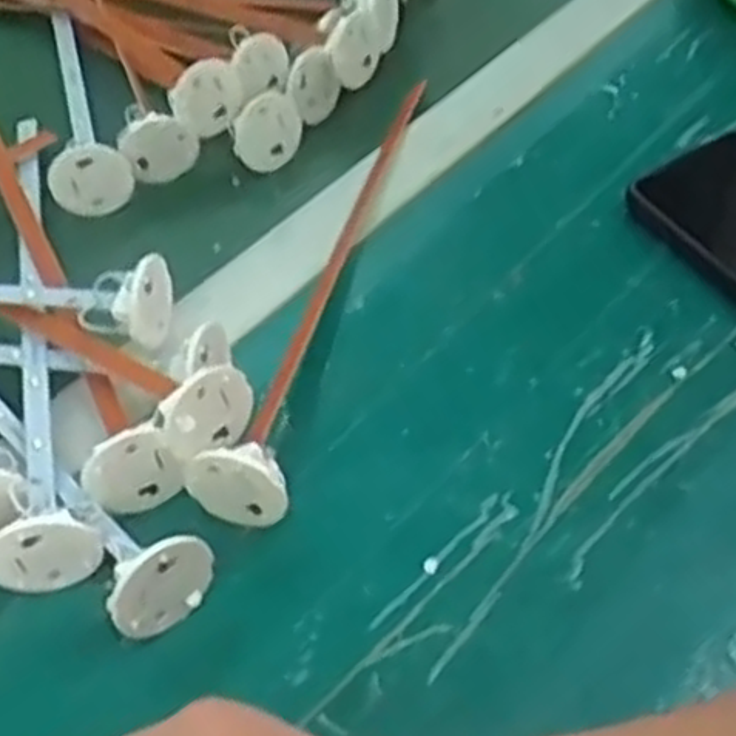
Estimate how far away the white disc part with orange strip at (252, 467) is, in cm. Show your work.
Endpoints: (414, 88), (271, 524)
Real size ≈ 20.4 cm
Size in pixels = √((414 - 271)² + (524 - 88)²) = 459 px
Focal length ≈ 1030 px
Depth = focal length × real size / size in pixels = 1030 × 20.4 / 459 = 45.8 cm
